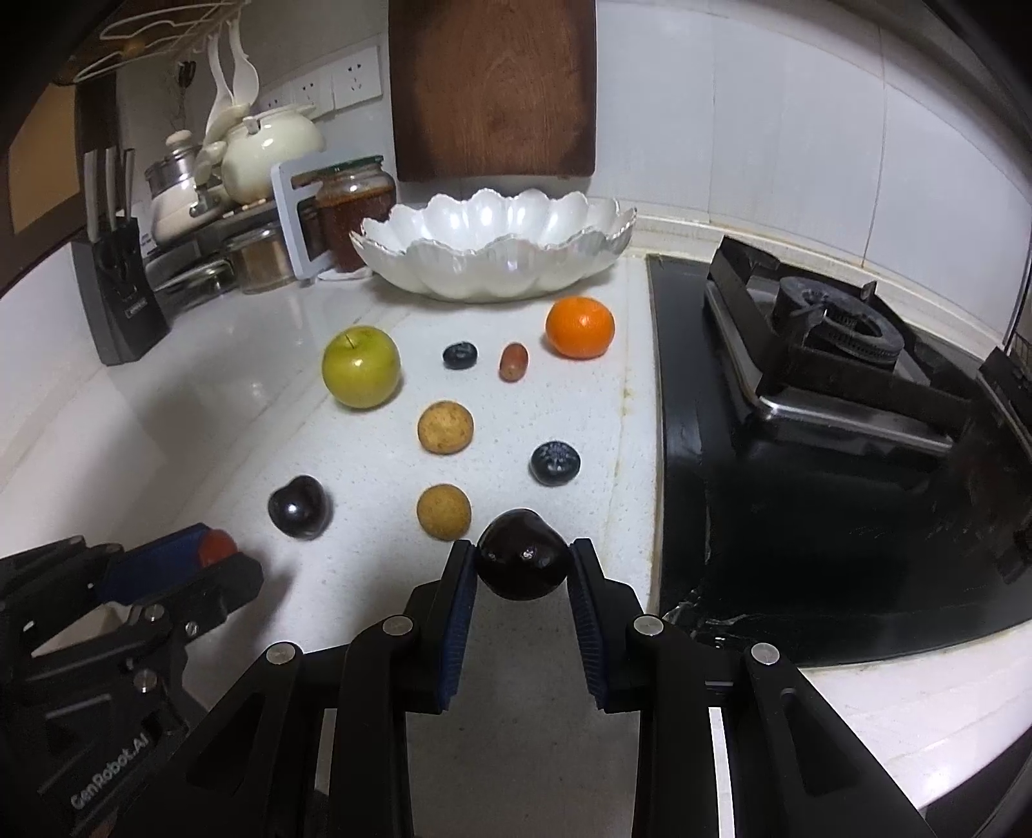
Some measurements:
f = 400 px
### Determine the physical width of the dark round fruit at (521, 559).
2.8 cm.

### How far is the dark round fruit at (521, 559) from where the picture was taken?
11.0 cm.

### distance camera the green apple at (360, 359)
20.4 cm.

